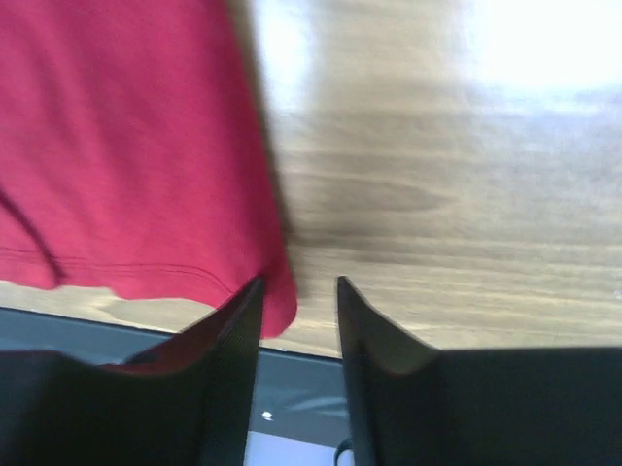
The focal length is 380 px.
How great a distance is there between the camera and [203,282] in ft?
0.60

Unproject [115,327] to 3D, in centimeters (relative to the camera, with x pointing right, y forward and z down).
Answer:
(-13.2, 25.2, 6.2)

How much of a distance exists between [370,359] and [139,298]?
167 millimetres

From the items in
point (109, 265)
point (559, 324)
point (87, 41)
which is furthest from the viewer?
point (109, 265)

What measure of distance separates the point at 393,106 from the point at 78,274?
190 mm

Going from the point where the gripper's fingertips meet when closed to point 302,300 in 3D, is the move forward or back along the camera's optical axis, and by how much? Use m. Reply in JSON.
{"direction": "forward", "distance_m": 0.037}

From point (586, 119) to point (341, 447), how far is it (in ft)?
0.79

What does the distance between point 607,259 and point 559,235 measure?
21 millimetres

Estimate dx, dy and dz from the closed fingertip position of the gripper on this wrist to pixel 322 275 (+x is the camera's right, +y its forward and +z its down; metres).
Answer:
(0.010, 0.021, -0.002)

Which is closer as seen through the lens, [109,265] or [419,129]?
[419,129]

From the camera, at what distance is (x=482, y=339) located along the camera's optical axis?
0.17 metres

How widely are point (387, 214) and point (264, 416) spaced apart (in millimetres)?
215

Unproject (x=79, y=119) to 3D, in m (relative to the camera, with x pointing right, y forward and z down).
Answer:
(-0.087, 0.140, -0.043)

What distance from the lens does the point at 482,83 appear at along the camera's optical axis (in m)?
0.10

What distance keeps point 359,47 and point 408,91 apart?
0.062 feet

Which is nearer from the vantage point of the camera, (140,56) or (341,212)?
(140,56)

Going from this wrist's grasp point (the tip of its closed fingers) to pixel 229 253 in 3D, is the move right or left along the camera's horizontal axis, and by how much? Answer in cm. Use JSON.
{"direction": "left", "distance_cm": 2.9}

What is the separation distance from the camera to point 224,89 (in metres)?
0.12

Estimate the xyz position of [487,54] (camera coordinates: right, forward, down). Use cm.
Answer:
(4.5, 9.9, -4.7)

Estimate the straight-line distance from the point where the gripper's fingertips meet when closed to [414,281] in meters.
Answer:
0.05

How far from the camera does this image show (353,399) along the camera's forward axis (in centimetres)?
9.5

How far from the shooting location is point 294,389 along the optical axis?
0.820 feet

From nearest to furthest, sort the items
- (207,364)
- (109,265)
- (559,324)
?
(207,364), (559,324), (109,265)

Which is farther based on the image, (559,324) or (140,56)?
(559,324)

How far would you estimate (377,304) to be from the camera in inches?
6.91

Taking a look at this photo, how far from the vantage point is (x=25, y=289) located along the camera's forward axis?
0.798 feet

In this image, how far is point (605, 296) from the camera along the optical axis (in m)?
0.14
